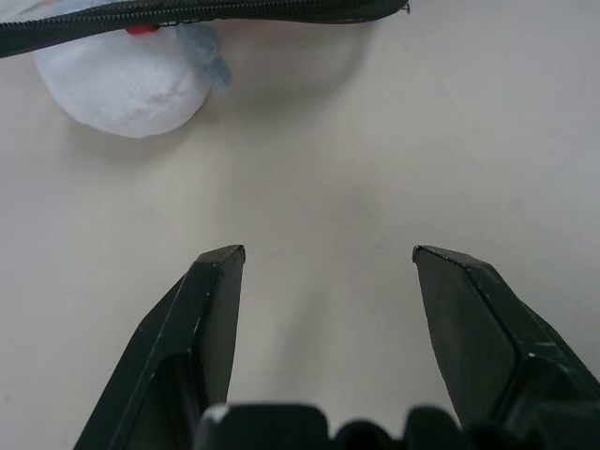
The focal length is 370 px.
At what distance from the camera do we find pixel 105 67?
0.15 metres

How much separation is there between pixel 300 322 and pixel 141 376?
3.91 inches

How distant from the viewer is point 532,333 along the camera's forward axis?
0.205ft

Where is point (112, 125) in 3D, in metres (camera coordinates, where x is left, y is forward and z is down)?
(0.086, 0.170, -0.047)

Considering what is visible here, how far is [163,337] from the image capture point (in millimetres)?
63

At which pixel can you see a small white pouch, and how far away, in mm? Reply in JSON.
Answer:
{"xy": [122, 83], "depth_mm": 157}

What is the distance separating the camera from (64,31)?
0.449 feet

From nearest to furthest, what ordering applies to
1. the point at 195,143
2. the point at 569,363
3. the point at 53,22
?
the point at 569,363, the point at 53,22, the point at 195,143

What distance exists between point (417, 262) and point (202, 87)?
12.8 cm

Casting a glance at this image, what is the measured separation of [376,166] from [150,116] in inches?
4.15

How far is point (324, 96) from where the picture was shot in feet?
0.59

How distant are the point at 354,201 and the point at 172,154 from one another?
0.10 metres

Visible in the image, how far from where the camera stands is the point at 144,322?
0.217 ft

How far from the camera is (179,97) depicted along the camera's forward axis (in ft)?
0.54

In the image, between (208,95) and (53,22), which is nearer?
(53,22)

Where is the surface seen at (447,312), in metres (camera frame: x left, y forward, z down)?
(-0.033, 0.083, 0.019)

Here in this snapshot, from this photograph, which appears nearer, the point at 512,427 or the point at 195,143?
the point at 512,427

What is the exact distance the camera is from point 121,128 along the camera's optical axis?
0.568 feet
